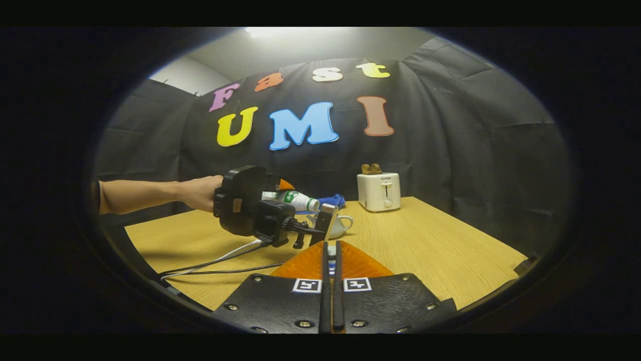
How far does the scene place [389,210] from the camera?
51.8cm

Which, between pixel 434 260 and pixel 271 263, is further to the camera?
pixel 271 263

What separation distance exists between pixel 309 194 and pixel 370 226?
1.401 feet

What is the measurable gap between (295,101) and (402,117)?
590 millimetres

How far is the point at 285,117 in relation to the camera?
703 millimetres

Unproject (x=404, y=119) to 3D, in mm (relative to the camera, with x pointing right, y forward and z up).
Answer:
(446, 613, 444)

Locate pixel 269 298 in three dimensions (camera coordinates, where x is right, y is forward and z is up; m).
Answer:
(-0.026, 0.053, -0.060)

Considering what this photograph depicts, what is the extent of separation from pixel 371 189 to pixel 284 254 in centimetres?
37.9

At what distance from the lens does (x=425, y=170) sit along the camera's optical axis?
642mm

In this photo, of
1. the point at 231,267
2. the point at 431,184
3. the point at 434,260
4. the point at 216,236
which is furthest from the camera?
the point at 431,184

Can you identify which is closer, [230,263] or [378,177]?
[230,263]

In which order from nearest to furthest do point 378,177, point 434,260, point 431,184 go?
point 434,260, point 378,177, point 431,184

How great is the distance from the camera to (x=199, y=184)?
7.16 inches

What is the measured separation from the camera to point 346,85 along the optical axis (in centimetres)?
62.0

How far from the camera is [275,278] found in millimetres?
73

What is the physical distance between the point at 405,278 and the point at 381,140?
2.427 ft

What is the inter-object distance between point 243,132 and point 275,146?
263 millimetres

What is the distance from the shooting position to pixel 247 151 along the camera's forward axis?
0.761 metres

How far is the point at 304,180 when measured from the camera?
754mm

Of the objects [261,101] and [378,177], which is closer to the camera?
[378,177]

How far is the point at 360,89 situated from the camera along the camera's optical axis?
0.615 metres

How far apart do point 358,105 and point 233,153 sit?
2.551ft

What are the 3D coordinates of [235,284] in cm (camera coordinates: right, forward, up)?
(-13.7, 16.2, -16.5)
